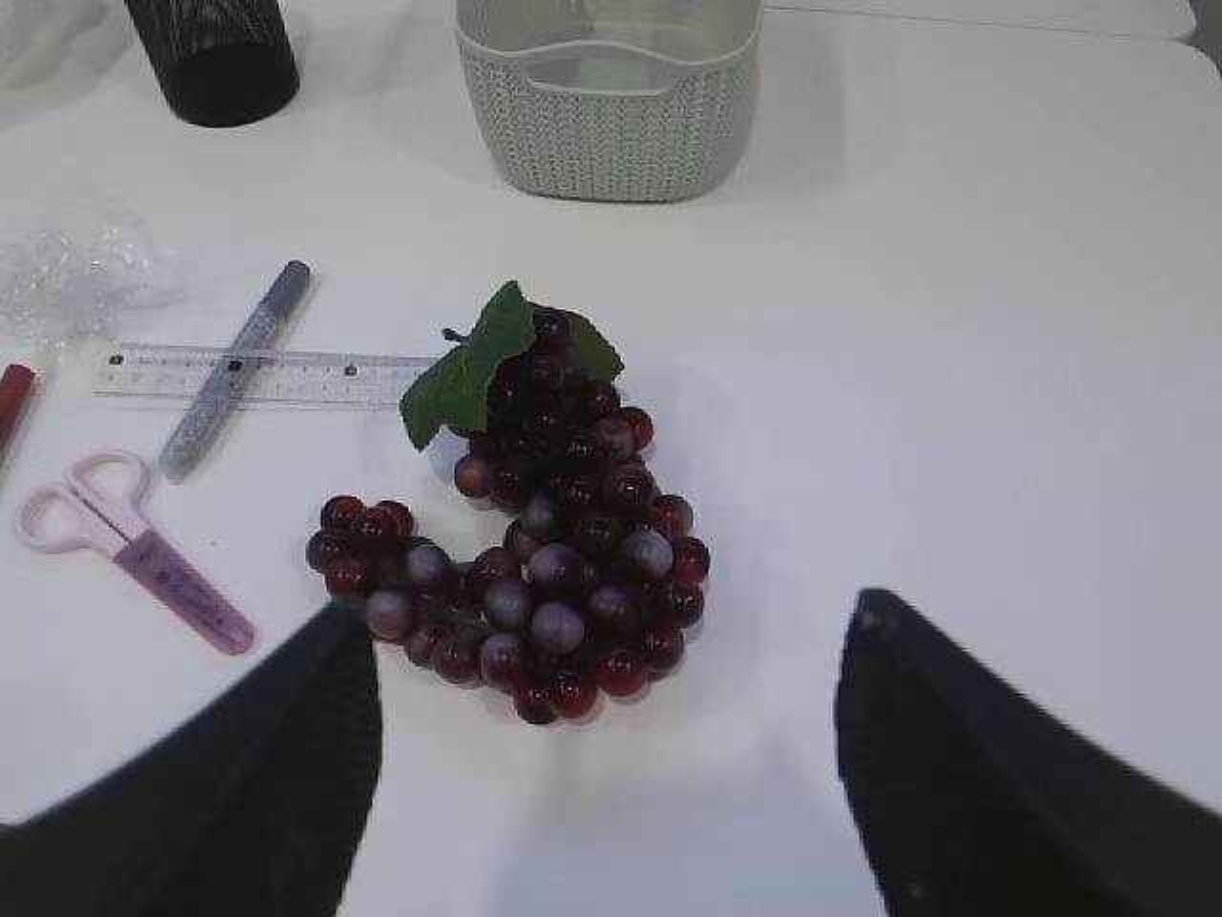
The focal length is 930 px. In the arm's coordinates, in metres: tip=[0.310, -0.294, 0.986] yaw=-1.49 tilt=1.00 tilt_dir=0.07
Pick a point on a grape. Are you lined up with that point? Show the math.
Grape: at (552, 528)
Where the gripper would land if lowered straight down: (581, 870)
Error right in the image ≈ -0.011 m
Error up in the image ≈ 0.110 m
Image right, in the arm's axes = (cos(yaw), sin(yaw)) = (cos(-1.49), sin(-1.49)) = (0.081, -0.997)
Image up, in the arm's axes = (-sin(yaw), cos(yaw)) = (0.997, 0.081)
Move = error right × image right + error up × image up = -0.011 × (0.081, -0.997) + 0.110 × (0.997, 0.081) = (0.109, 0.020) m
New position = tip + move = (0.310, -0.294) + (0.109, 0.020) = (0.419, -0.274) m
Distance to move = √(0.109² + 0.020²) = 0.111 m
Lined up (within 0.02 m)? 0.111 ≥ 0.02, so no
